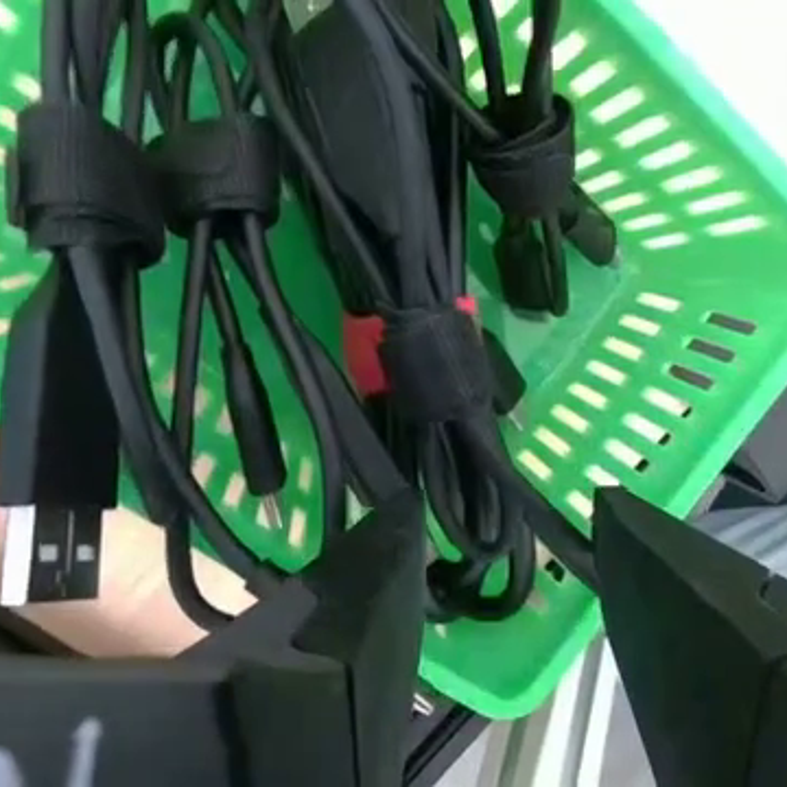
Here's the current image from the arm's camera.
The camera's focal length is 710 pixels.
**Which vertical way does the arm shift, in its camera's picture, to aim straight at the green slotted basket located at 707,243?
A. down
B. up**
B

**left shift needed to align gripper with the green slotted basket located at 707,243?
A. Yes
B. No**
B

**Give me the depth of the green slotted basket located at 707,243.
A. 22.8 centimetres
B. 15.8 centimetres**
B

